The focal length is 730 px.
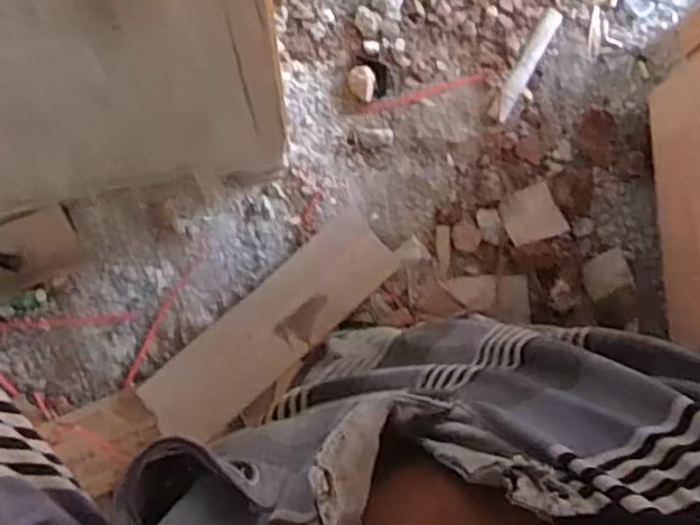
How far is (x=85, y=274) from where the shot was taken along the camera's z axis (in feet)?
4.579

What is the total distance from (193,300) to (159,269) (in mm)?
87

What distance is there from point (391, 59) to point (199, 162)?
1.469 feet

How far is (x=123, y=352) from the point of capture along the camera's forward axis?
1.402 meters

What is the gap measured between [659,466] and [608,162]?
4.481 ft

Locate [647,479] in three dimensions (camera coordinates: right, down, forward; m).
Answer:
(0.100, 0.073, 0.241)

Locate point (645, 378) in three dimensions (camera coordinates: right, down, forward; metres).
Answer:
(0.117, 0.046, 0.285)

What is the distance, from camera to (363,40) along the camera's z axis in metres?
1.495

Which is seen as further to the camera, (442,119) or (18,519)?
(442,119)

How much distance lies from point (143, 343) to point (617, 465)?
1253mm

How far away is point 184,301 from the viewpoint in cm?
141.3

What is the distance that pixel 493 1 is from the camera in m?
1.521

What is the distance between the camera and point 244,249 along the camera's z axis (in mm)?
1419

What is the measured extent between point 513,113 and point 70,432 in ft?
3.425

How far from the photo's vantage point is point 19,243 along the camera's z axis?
1.383 metres

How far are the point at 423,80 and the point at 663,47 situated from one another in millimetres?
482

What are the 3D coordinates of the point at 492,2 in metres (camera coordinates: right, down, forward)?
(0.296, -0.539, 1.521)

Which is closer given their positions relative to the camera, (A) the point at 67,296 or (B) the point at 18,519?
(B) the point at 18,519

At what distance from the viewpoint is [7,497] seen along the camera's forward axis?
0.268 metres

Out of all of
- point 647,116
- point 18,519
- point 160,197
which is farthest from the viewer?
point 647,116

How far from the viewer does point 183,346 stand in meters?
1.415

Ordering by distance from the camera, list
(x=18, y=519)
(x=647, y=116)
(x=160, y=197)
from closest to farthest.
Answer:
(x=18, y=519), (x=160, y=197), (x=647, y=116)
